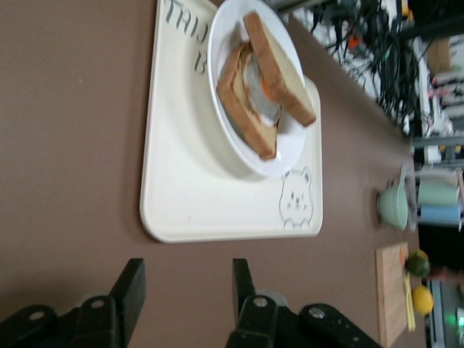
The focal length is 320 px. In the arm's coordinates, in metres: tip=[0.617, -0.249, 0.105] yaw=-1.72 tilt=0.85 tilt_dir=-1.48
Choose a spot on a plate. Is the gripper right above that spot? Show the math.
Plate: pixel (227, 33)
Going straight down, the gripper lands at: (85, 248)
Offset right in the picture ≈ 0.172 m
Offset up in the picture ≈ 0.228 m
Picture right, in the arm's axes = (cos(yaw), sin(yaw)) = (cos(-1.72), sin(-1.72)) = (-0.149, -0.989)
Picture up, in the arm's axes = (-sin(yaw), cos(yaw)) = (0.989, -0.149)
Move = offset right · picture right + offset up · picture up = 0.172 · (-0.149, -0.989) + 0.228 · (0.989, -0.149) = (0.200, -0.204) m
Target = tip + move = (0.617, -0.249) + (0.200, -0.204) = (0.817, -0.453) m
Length of the move = √(0.200² + (-0.204)²) = 0.286 m
Lined up (within 0.02 m)? 0.286 ≥ 0.02, so no
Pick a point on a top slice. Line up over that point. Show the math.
Top slice: pixel (288, 91)
Going straight down, the gripper lands at: (85, 248)
Offset right in the picture ≈ 0.201 m
Offset up in the picture ≈ 0.150 m
Picture right, in the arm's axes = (cos(yaw), sin(yaw)) = (cos(-1.72), sin(-1.72)) = (-0.149, -0.989)
Picture up, in the arm's axes = (-sin(yaw), cos(yaw)) = (0.989, -0.149)
Move = offset right · picture right + offset up · picture up = 0.201 · (-0.149, -0.989) + 0.150 · (0.989, -0.149) = (0.118, -0.221) m
Target = tip + move = (0.617, -0.249) + (0.118, -0.221) = (0.735, -0.470) m
Length of the move = √(0.118² + (-0.221)²) = 0.251 m
Already lined up (within 0.02 m)? 0.251 ≥ 0.02, so no
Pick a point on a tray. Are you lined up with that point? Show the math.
Tray: pixel (201, 195)
Going straight down, the gripper lands at: (85, 248)
Offset right in the picture ≈ 0.129 m
Offset up in the picture ≈ 0.037 m
Picture right, in the arm's axes = (cos(yaw), sin(yaw)) = (cos(-1.72), sin(-1.72)) = (-0.149, -0.989)
Picture up, in the arm's axes = (-sin(yaw), cos(yaw)) = (0.989, -0.149)
Move = offset right · picture right + offset up · picture up = 0.129 · (-0.149, -0.989) + 0.037 · (0.989, -0.149) = (0.017, -0.133) m
Target = tip + move = (0.617, -0.249) + (0.017, -0.133) = (0.634, -0.382) m
Length of the move = √(0.017² + (-0.133)²) = 0.134 m
Lined up (within 0.02 m)? 0.134 ≥ 0.02, so no
